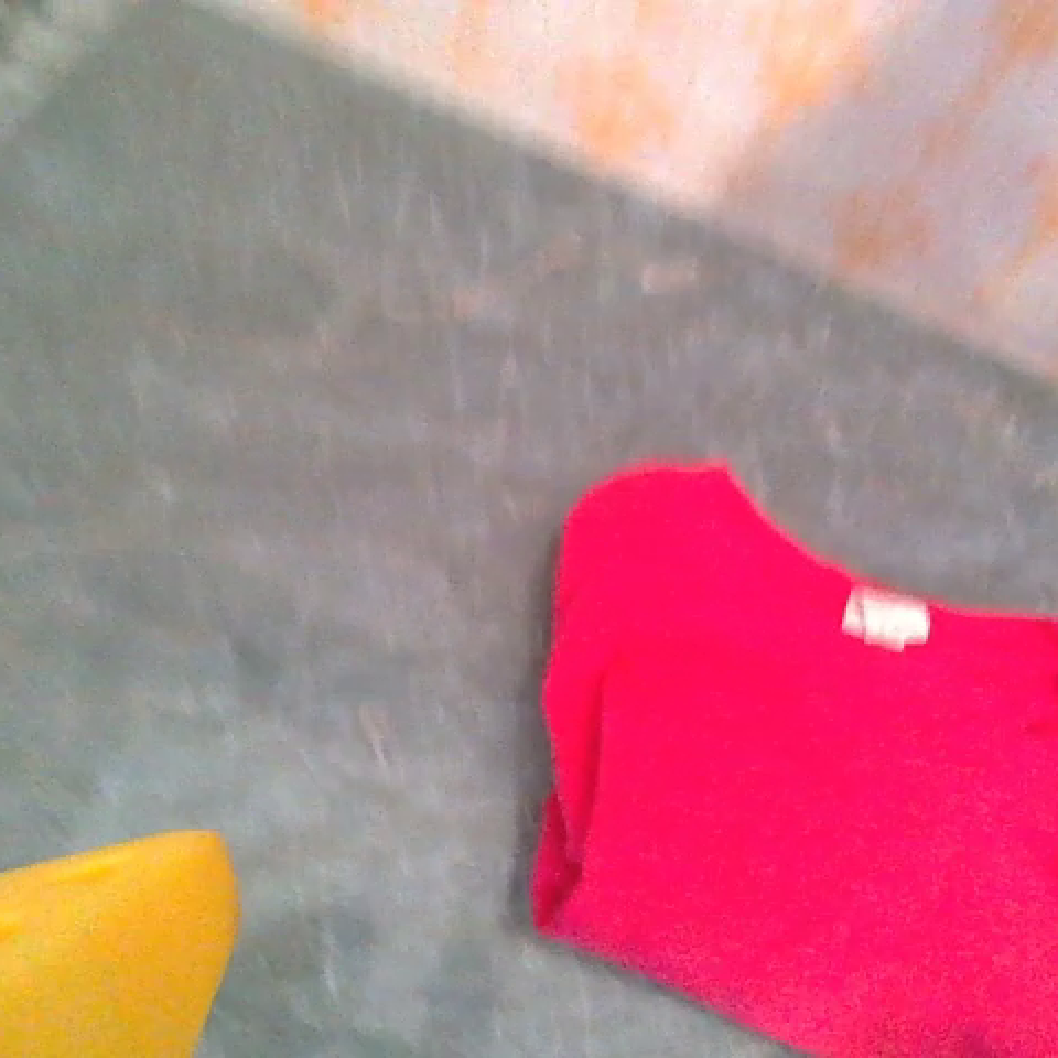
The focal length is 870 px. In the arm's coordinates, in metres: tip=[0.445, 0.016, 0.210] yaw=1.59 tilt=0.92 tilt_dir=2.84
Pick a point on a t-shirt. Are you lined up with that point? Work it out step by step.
T-shirt: at (834, 818)
Spot straight below the gripper: (414, 884)
Gap right in the picture ~ 0.129 m
Gap up in the picture ~ 0.021 m
Picture right, in the arm's axes = (cos(yaw), sin(yaw)) = (cos(1.59), sin(1.59)) = (-0.019, 1.000)
Picture up, in the arm's axes = (-sin(yaw), cos(yaw)) = (-1.000, -0.019)
Move = gap right * picture right + gap up * picture up = 0.129 * (-0.019, 1.000) + 0.021 * (-1.000, -0.019) = (-0.023, 0.129) m
Goal = tip + move = (0.445, 0.016) + (-0.023, 0.129) = (0.422, 0.145) m
Length of the move = sqrt((-0.023)**2 + 0.129**2) = 0.131 m
Lined up (within 0.02 m)? 0.131 >= 0.02, so no
